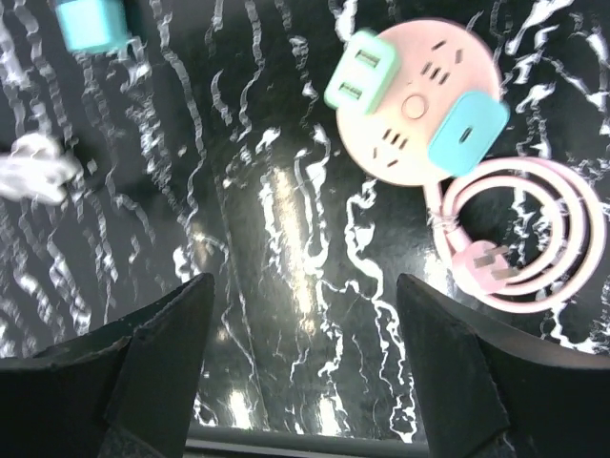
I need the round pink power strip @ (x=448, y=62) at the blue plug @ (x=93, y=26). Do I move it left or right in the picture? Left.
Is the pink plug @ (x=481, y=271) narrow enough to fit in a gripper that opens to 4.9 cm? Yes or no? Yes.
in the photo, does the round pink power strip have to go down or up to get to the pink plug @ (x=481, y=271)? Down.
